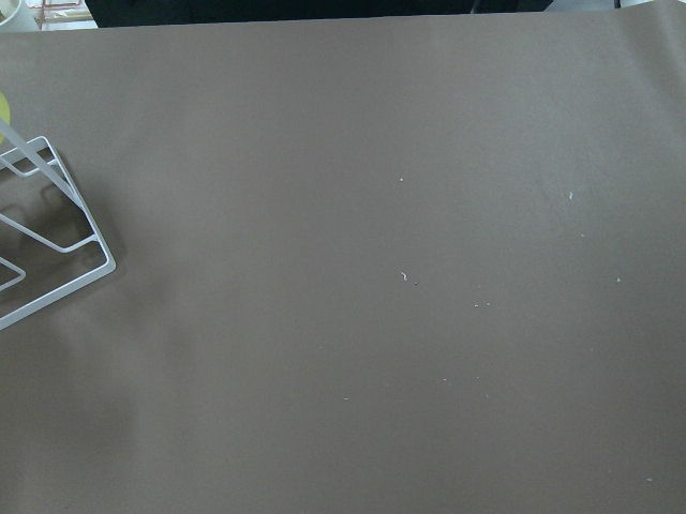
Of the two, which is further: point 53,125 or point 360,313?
point 53,125

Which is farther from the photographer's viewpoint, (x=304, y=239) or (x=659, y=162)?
(x=659, y=162)

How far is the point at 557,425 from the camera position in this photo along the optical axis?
0.366 m

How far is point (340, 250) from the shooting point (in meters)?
0.402

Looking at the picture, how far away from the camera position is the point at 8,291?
374 millimetres

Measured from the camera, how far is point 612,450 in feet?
1.191

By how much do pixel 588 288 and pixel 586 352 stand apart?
0.173ft

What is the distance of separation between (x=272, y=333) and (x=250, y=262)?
6.0 centimetres

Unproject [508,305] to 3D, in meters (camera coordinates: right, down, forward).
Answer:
(0.131, 0.036, 0.395)

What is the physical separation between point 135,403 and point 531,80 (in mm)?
438

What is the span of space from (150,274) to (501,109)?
337 millimetres

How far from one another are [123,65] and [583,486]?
20.02 inches

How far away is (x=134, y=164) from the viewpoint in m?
0.417

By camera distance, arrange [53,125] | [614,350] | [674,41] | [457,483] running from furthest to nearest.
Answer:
[674,41] → [53,125] → [614,350] → [457,483]

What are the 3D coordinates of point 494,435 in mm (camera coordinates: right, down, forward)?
(110, 127, 362)

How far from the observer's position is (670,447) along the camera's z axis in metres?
0.366

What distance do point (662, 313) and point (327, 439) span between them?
0.285 meters

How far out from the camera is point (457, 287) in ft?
1.304

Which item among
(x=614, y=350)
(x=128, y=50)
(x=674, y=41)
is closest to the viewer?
(x=614, y=350)

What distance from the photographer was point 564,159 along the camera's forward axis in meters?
0.443

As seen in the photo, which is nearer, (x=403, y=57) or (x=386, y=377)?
(x=386, y=377)

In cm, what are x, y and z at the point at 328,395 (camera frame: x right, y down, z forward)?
(-1.1, 9.9, 36.4)

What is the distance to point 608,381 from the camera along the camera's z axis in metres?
0.379
